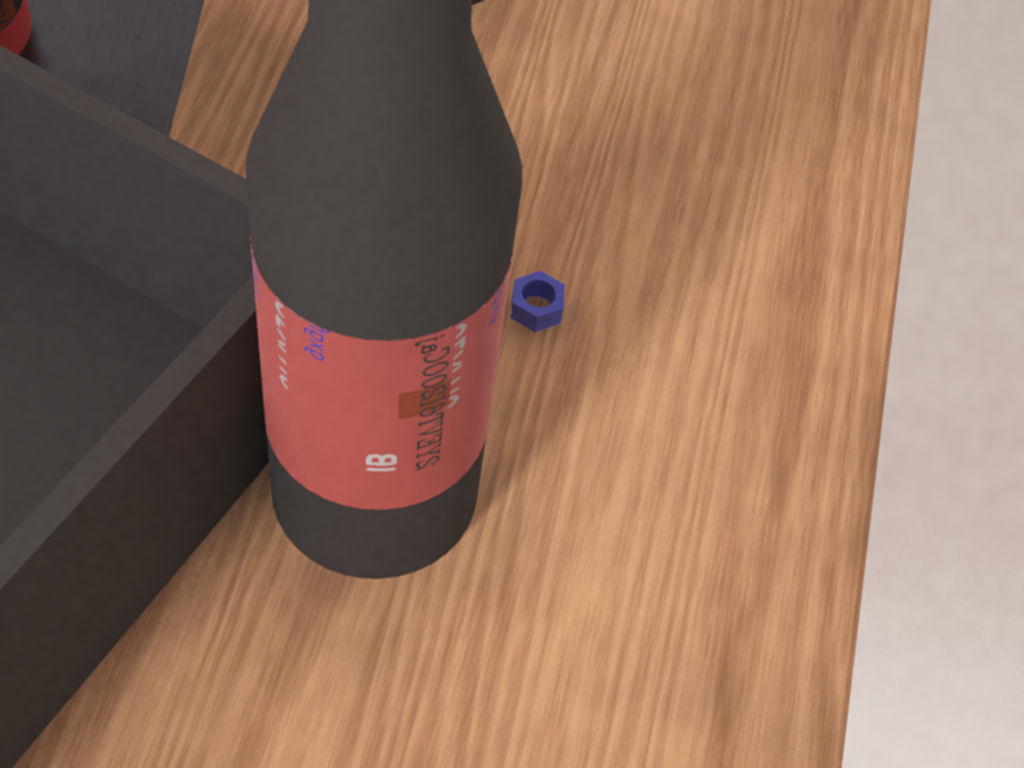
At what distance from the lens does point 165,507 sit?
39.4 centimetres

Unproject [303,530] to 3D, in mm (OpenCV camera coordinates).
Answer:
(-57, 40, 418)

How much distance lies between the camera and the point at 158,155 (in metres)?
0.409

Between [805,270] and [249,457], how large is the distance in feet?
0.643

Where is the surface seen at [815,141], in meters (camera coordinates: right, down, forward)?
(0.107, -0.086, 0.539)

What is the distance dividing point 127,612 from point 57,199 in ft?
0.433

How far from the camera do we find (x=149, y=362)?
18.03 inches

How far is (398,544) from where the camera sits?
1.354 ft

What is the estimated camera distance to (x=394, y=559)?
0.420 metres

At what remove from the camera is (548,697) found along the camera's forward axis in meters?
0.413

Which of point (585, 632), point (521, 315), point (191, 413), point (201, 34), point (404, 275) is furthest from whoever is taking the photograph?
point (201, 34)

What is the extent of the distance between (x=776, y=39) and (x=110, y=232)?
0.849 ft

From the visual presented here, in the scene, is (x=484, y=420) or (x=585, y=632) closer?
(x=484, y=420)

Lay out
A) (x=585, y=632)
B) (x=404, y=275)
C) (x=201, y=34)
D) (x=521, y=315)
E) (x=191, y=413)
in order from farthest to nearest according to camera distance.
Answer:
1. (x=201, y=34)
2. (x=521, y=315)
3. (x=585, y=632)
4. (x=191, y=413)
5. (x=404, y=275)

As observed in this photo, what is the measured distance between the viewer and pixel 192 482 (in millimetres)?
402

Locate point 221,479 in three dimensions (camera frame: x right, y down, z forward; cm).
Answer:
(-8.0, 2.6, 41.9)

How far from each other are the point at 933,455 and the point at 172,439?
3.613 feet

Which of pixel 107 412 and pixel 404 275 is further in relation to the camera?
pixel 107 412

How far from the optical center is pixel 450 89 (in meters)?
0.295

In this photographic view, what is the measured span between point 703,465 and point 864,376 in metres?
0.065

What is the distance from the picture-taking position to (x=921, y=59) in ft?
1.864

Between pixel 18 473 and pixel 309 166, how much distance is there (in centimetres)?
17.7
